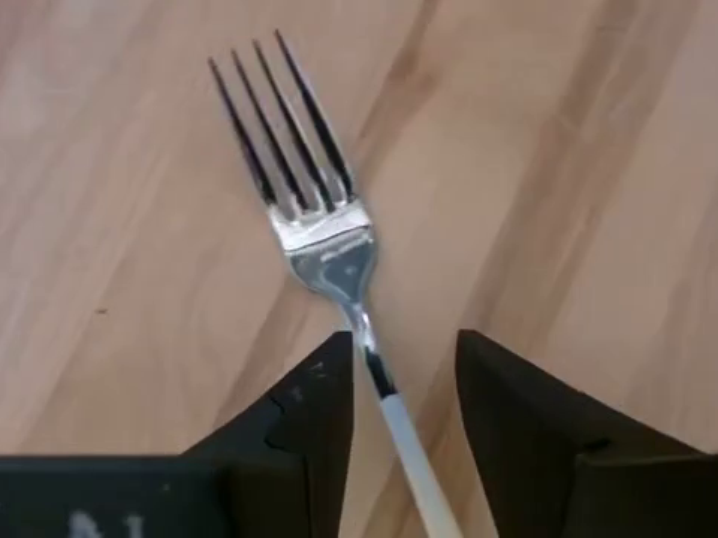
I'm wondering how far the spot at 655,123 is from the fork at 311,224. Report lengths in inches. Tell me briefly. Answer: Roughly 3.9 inches in a straight line.
Which has the lower depth value, the spot at 334,387 or the spot at 655,123? Tell me briefly. Answer: The spot at 334,387, it seems.
How far is the spot at 334,387 located from the spot at 708,357 in inches? Tell me briefly. Answer: Close to 4.1 inches.
what is the distance from camera to the spot at 195,79 minus the distance to the spot at 708,357
Report lengths in inches. Tell me briefly. Answer: The spot at 195,79 sits 1.0 inches further back.
